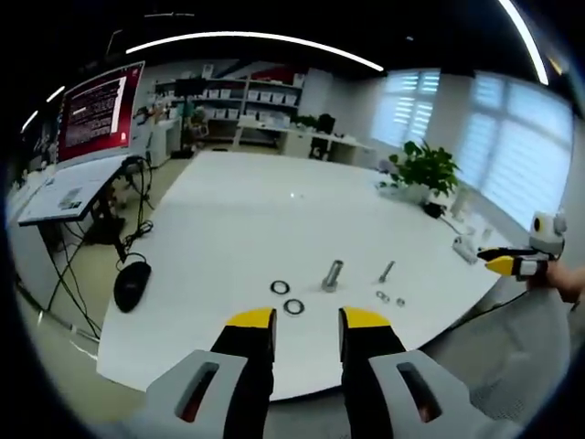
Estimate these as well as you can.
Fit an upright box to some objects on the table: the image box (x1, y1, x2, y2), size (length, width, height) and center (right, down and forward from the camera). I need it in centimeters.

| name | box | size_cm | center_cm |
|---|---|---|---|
| large metal bolt | [321, 260, 344, 293] | [2.5, 1.5, 6.7] | [7.3, 10.8, 33.9] |

